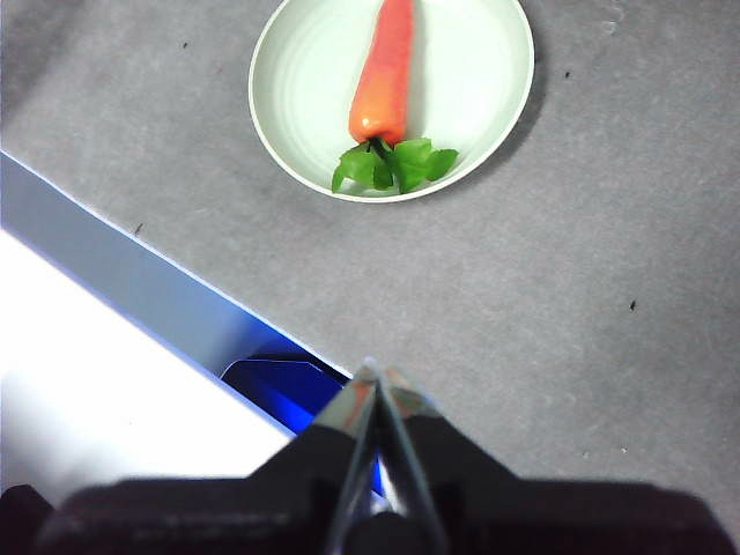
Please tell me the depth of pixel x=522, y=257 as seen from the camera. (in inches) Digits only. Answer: 13
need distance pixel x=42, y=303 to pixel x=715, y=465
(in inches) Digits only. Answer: 18
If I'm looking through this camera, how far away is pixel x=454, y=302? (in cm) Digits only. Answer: 34
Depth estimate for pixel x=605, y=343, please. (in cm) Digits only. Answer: 31
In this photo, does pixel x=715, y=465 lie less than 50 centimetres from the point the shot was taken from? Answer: Yes.
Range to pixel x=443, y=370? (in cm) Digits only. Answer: 33
